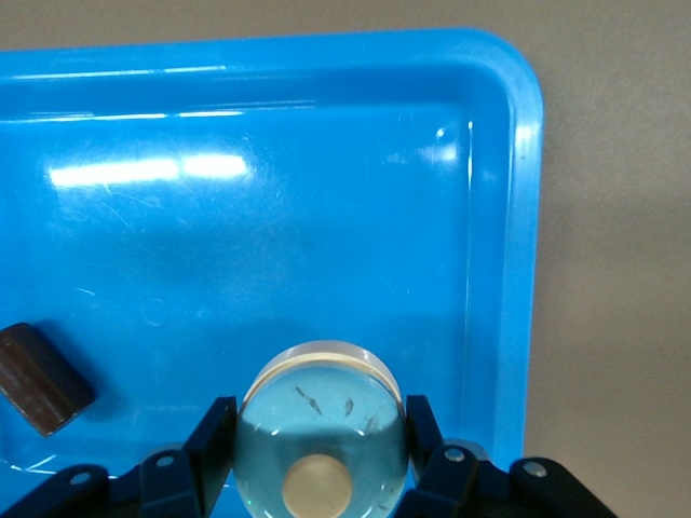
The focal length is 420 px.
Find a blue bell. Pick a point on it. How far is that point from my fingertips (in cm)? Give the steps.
Where the fingertips would meet: at (320, 412), depth ≈ 16.4 cm
Blue bell: at (322, 426), depth ≈ 12.1 cm
Ahead = object depth − fingertip depth = 12.1 − 16.4 = -4.3 cm
Right of the fingertips ≈ 0.3 cm
Down from the fingertips ≈ -1.2 cm
Total distance = √(ahead² + right² + down²) = √((-4.3)² + 0.3² + (-1.2)²) = 4.5 cm
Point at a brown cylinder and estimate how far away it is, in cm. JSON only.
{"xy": [38, 378], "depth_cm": 22.6}
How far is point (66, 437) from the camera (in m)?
0.256
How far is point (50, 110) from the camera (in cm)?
21.7
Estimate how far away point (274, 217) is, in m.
0.218
